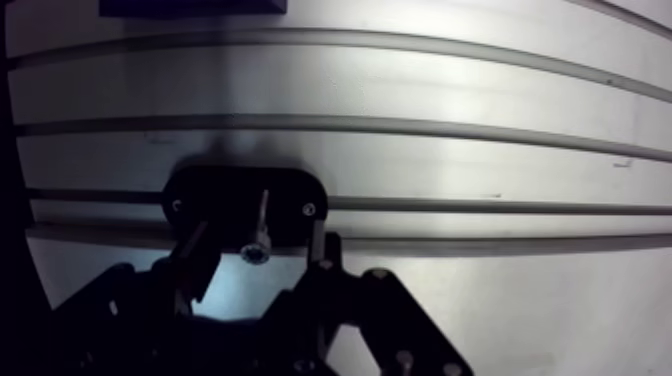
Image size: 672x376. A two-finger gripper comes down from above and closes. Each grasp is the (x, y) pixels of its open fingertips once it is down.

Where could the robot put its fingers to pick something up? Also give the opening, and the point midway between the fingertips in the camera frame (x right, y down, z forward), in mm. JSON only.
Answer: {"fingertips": [[232, 218], [291, 236]], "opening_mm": 35, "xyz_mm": [-40, 17, 214]}

